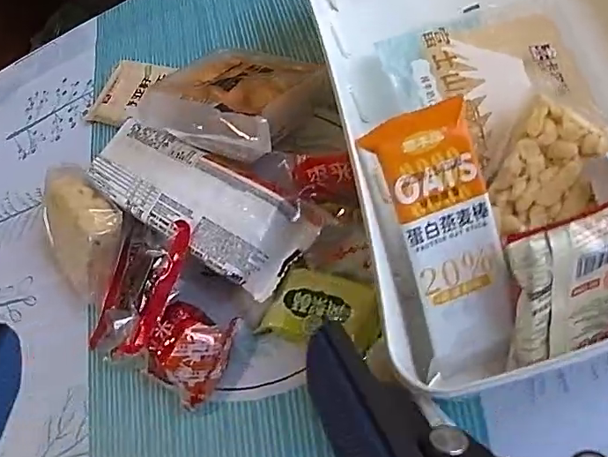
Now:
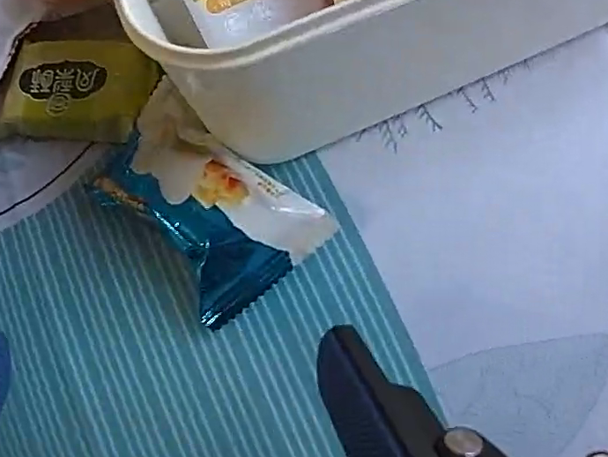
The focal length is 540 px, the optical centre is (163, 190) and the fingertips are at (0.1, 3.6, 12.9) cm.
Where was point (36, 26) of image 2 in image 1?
[302, 254]
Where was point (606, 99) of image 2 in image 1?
out of view
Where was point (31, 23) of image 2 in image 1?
[298, 250]
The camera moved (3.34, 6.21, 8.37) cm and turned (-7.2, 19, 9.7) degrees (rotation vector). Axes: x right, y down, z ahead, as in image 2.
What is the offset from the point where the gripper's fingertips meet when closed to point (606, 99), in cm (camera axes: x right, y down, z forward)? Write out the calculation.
Same point in image 1: out of view, so can't triangulate
Depth ≈ 15.6 cm
Right of the camera ≈ 17.4 cm
Down from the camera ≈ -3.6 cm
Offset = (right, down, depth) − fingertips = (17.4, -3.6, 15.6) − (0.1, 3.6, 12.9) = (17.3, -7.2, 2.7) cm
Between the fingers? no
